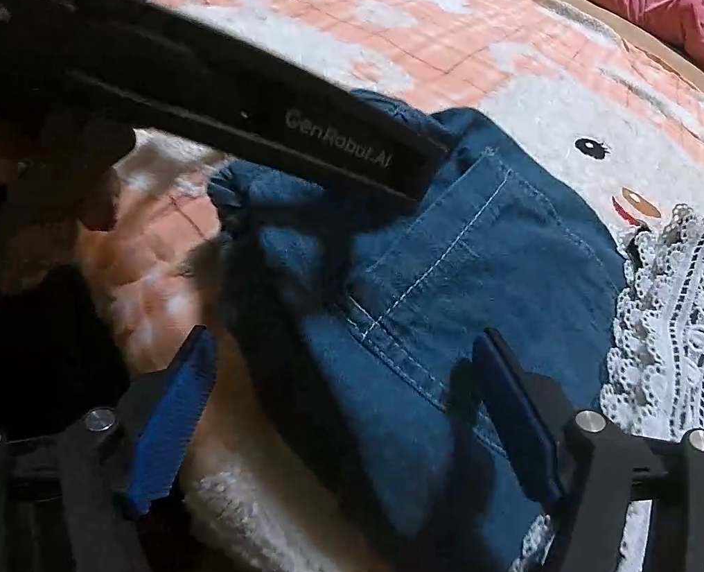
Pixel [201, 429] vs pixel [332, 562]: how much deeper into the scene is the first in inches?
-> 0.8 inches.
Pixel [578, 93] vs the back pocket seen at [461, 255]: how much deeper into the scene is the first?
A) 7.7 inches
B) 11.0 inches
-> A
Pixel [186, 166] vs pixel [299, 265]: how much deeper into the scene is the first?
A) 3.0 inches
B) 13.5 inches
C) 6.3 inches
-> A
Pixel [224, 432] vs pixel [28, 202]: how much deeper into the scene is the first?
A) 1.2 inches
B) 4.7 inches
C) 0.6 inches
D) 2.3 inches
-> D
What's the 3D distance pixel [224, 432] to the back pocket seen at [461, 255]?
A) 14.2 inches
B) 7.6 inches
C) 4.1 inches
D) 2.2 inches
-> C
